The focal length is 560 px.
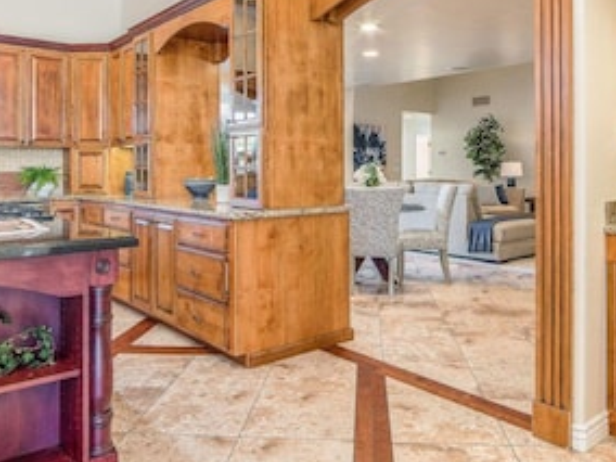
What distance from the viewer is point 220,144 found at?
3.96 metres

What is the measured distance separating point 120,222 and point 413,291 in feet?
9.18

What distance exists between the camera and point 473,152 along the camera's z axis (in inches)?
423

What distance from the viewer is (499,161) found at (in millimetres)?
10534

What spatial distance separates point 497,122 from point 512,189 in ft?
7.70

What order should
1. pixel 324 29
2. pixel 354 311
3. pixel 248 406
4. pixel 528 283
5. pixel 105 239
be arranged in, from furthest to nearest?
1. pixel 528 283
2. pixel 354 311
3. pixel 324 29
4. pixel 248 406
5. pixel 105 239

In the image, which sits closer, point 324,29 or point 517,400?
point 517,400

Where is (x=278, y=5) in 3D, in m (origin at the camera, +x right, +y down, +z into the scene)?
(-0.18, -1.44, 3.39)

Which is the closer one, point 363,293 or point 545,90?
point 545,90

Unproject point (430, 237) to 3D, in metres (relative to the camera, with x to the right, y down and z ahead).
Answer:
(1.25, 0.04, 5.61)

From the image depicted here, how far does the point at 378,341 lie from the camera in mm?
4019

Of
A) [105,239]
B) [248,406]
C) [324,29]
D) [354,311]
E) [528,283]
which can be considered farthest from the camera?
[528,283]

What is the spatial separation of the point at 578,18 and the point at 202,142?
135 inches

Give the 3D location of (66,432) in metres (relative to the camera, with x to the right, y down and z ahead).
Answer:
(-0.93, 0.76, 2.32)

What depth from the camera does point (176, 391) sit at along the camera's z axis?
324 cm

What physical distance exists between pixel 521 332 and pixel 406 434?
1.84m

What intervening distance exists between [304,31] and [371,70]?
543 centimetres

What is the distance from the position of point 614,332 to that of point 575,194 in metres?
0.68

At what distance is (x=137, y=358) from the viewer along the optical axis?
3.77 m

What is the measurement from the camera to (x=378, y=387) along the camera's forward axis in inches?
127

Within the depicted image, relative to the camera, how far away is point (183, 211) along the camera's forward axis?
12.8 ft

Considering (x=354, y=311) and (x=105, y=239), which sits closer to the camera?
(x=105, y=239)

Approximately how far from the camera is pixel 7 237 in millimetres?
2068
